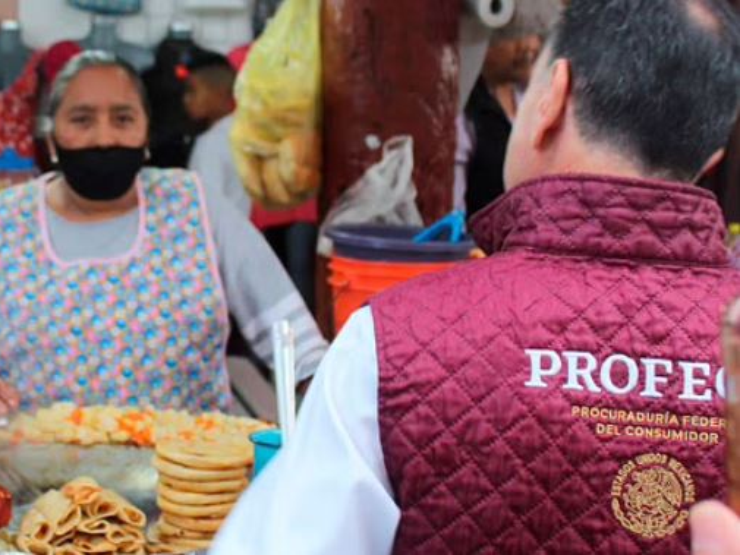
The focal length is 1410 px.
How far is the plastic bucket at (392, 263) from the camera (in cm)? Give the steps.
Endpoints: (332, 318), (473, 242)
Actual size ≈ 34.5 cm
Size in pixels = sqrt((473 - 332)^2 + (318 - 242)^2) = 160 px
Distance = focal length * actual size / size in pixels = 1410 * 34.5 / 160 = 304.0 cm
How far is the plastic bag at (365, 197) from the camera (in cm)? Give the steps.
Endpoints: (410, 136), (320, 254)
Actual size ≈ 35.3 cm
Size in pixels = sqrt((410 - 320)^2 + (254 - 136)^2) = 148 px
Distance = focal length * actual size / size in pixels = 1410 * 35.3 / 148 = 336.3 cm
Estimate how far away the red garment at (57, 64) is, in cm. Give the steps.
Endpoints: (78, 41), (42, 79)
Actual size ≈ 13.7 cm
Size in pixels = sqrt((78 - 42)^2 + (79 - 41)^2) = 52 px
Distance = focal length * actual size / size in pixels = 1410 * 13.7 / 52 = 371.5 cm
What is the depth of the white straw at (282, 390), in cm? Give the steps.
Endpoints: (281, 320), (286, 441)
Actual size ≈ 17.3 cm
Size in pixels = sqrt((286 - 281)^2 + (441 - 320)^2) = 121 px
Distance = focal length * actual size / size in pixels = 1410 * 17.3 / 121 = 201.6 cm
